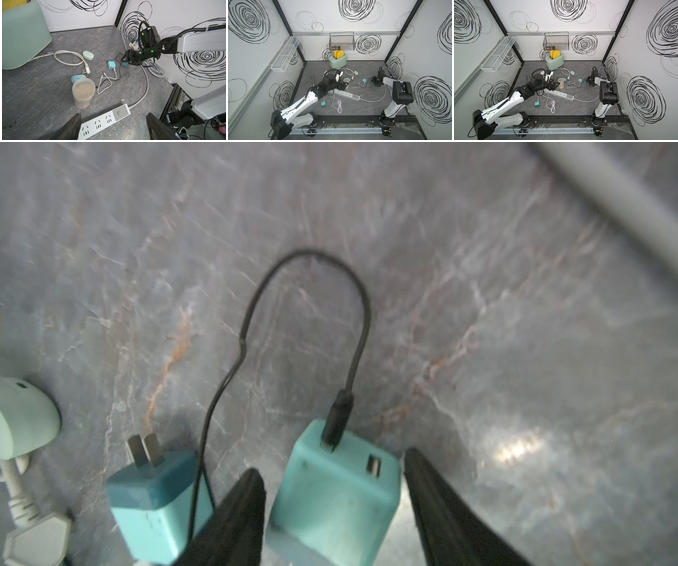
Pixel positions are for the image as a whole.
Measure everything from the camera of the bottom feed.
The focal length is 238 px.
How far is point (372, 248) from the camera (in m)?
0.102
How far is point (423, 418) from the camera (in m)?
0.101
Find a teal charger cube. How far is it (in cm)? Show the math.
Position in the image: (336, 493)
Edges: (282, 480), (388, 526)
Size in the image = √((388 - 282)² + (526 - 480)²) = 116 px
Actual size ≈ 3.9 cm
Distance from the camera = focal length · actual size / size in the image = 238 · 3.9 / 116 = 8.0 cm
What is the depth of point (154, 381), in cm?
14.0
